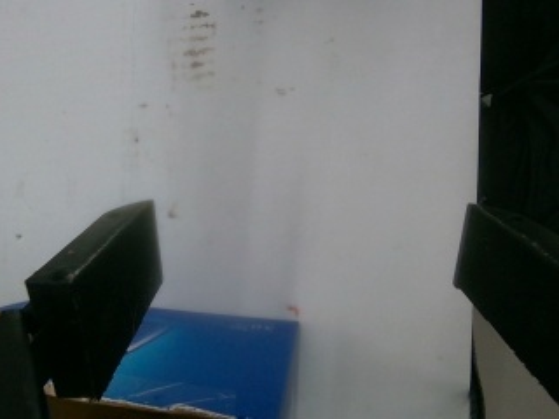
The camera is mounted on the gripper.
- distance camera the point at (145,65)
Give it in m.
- It's roughly 0.34 m from the lens.
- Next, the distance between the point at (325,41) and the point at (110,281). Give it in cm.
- About 30 cm apart.
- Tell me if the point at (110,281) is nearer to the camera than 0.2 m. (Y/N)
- Y
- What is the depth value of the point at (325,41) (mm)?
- Somewhere near 324 mm.
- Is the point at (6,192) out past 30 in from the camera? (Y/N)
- N
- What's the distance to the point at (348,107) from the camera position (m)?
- It's about 0.32 m away.
